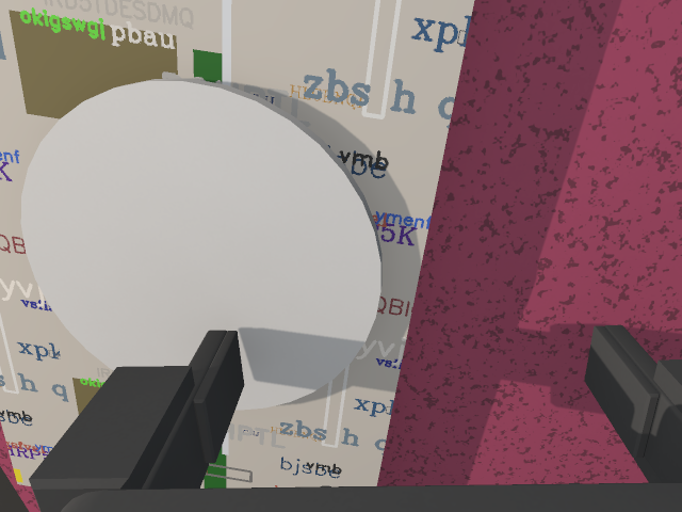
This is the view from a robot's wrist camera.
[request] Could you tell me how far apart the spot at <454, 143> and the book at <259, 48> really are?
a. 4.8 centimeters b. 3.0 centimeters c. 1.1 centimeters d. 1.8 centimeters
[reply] a. 4.8 centimeters
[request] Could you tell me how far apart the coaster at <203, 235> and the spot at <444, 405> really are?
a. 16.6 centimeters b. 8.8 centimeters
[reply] b. 8.8 centimeters
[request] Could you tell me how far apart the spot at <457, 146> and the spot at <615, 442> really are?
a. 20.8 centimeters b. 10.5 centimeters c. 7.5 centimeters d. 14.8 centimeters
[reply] b. 10.5 centimeters
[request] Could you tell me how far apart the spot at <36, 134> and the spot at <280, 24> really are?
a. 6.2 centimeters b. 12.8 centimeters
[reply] a. 6.2 centimeters
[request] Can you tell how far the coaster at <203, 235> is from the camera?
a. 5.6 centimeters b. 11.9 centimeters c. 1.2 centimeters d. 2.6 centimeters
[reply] b. 11.9 centimeters
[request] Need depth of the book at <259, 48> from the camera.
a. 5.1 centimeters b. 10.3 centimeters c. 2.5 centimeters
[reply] b. 10.3 centimeters
